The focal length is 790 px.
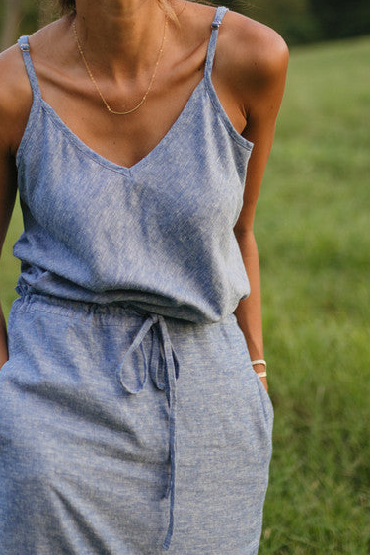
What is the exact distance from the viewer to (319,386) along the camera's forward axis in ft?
12.0

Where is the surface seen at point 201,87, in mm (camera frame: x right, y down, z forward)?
(38, -421, 1711)

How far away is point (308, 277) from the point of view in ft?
16.4

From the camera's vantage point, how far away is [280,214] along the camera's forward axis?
6.29m

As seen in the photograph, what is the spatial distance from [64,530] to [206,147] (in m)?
0.80

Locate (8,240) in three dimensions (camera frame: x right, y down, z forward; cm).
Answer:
(-149, -32, 660)

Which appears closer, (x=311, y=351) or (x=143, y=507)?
(x=143, y=507)

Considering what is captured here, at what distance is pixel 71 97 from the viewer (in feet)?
5.63

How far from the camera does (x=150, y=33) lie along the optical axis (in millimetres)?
1738

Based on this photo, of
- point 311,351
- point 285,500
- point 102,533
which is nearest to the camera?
point 102,533

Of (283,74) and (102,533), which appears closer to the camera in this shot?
(102,533)

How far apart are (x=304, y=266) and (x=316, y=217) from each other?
0.88m

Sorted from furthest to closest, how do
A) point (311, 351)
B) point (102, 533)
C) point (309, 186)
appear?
1. point (309, 186)
2. point (311, 351)
3. point (102, 533)

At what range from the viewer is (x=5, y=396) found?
58.9 inches

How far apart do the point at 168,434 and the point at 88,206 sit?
474 mm

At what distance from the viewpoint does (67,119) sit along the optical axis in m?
1.70

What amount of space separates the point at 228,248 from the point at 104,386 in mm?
439

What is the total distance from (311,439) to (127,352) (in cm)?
193

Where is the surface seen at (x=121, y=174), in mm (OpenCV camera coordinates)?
(-131, -214, 1619)

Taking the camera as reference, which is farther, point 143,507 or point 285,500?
point 285,500

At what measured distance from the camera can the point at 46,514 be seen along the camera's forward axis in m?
1.43

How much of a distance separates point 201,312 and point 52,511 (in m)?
0.49

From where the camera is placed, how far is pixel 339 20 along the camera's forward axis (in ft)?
160
